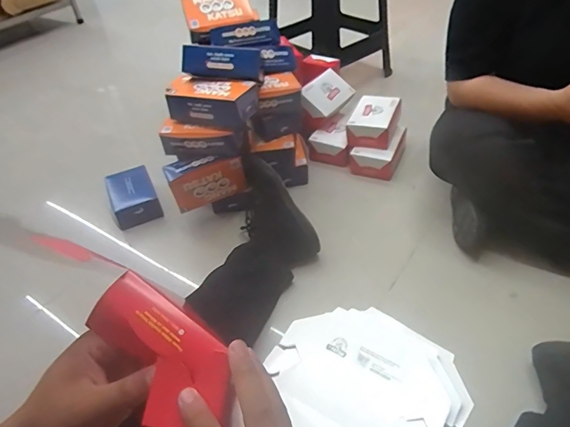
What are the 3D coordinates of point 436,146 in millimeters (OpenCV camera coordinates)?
(326, -144, 901)

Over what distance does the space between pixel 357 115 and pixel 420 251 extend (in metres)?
0.42

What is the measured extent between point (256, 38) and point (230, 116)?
27.3 cm

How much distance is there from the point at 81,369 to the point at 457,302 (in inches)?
27.46

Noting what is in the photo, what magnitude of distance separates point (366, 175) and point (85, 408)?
933 mm

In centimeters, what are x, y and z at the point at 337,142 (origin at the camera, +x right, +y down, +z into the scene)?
(14.5, -19.7, 115.5)

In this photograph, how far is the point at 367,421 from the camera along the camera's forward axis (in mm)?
648

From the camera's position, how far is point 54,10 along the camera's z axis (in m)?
2.06

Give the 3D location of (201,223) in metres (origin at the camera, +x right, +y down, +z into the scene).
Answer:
(-0.209, 0.025, 1.045)

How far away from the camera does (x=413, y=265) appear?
88.9 centimetres

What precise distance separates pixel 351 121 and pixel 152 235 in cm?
58.2

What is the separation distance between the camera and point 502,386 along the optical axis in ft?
2.19

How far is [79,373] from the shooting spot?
0.32 meters

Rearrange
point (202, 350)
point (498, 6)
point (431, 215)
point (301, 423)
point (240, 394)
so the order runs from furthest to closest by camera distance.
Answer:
1. point (431, 215)
2. point (498, 6)
3. point (301, 423)
4. point (202, 350)
5. point (240, 394)

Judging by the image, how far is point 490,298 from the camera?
81.0 cm

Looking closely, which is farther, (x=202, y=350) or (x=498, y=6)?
(x=498, y=6)

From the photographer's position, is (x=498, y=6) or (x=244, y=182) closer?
(x=498, y=6)

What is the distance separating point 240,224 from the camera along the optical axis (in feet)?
3.30

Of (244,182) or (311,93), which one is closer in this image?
(244,182)

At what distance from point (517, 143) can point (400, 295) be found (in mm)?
369

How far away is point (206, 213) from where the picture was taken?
106.4cm

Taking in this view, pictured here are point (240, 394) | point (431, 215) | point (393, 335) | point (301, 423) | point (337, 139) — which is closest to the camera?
point (240, 394)

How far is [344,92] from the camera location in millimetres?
1233
